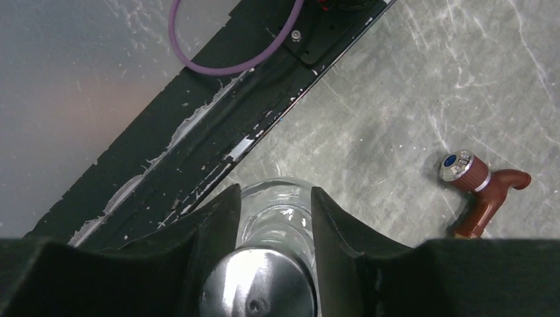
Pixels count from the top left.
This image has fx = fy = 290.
[request] does the brown tap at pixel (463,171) fall within 10 cm of gripper tips
Options: Yes | No
[reply] No
